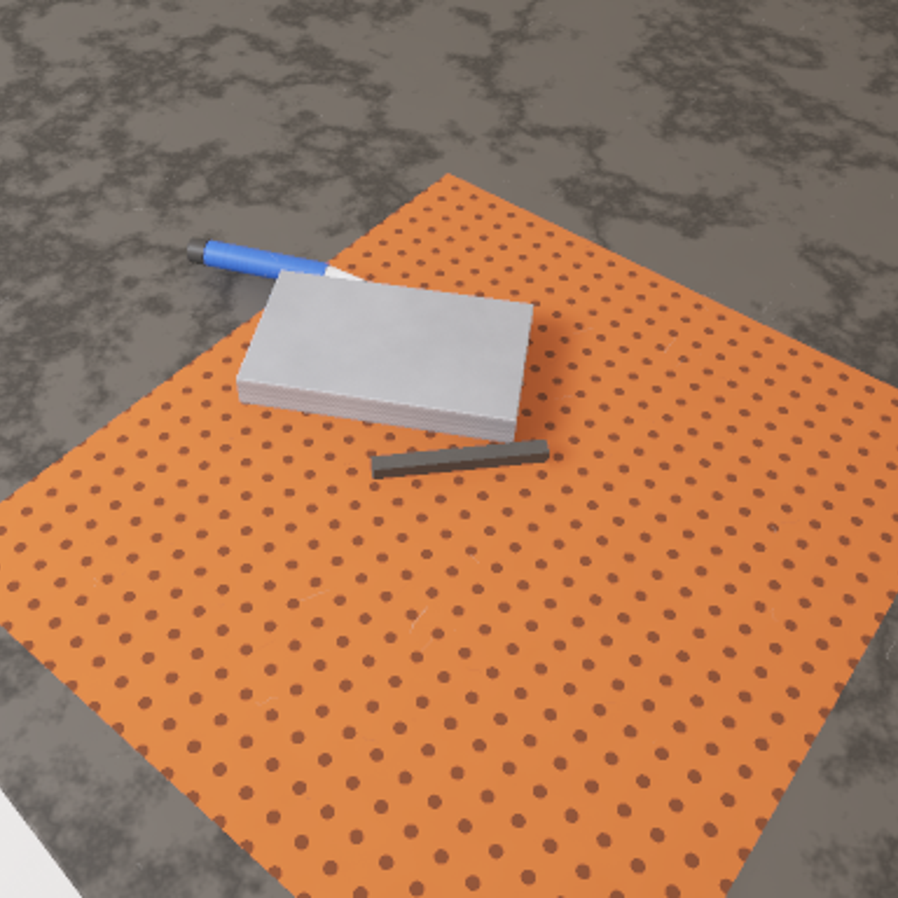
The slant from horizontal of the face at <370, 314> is 0°.
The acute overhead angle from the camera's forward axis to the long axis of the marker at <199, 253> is 79°.
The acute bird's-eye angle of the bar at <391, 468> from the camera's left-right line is 10°.
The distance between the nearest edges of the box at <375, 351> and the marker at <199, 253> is 5 mm.
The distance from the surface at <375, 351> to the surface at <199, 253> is 164 mm.
